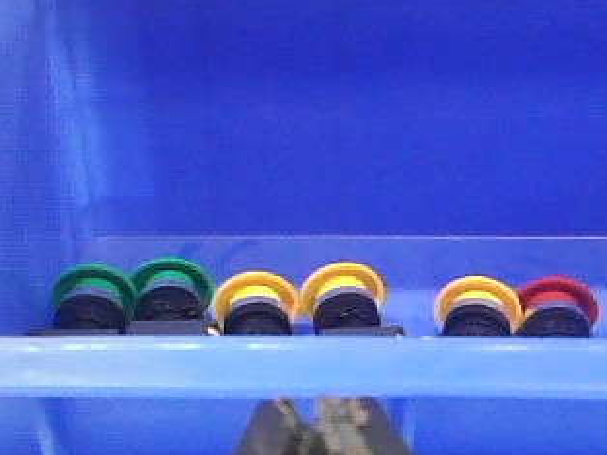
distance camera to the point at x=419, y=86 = 46.0 cm
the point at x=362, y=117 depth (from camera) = 46.8 cm
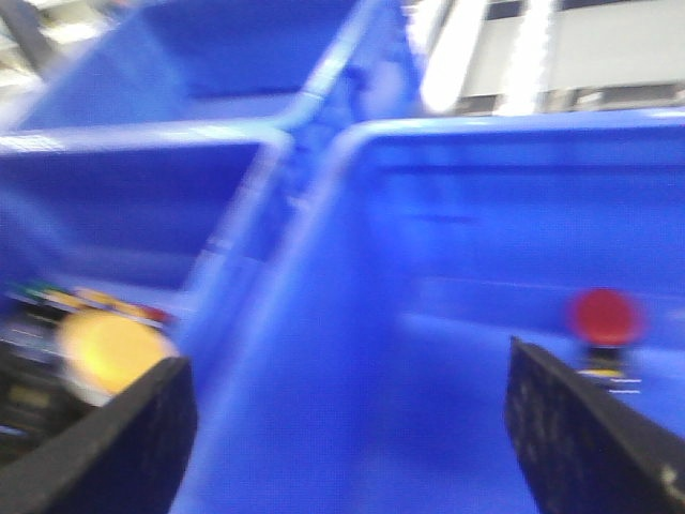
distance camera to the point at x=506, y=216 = 36.3 cm
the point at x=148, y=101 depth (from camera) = 75.1 cm
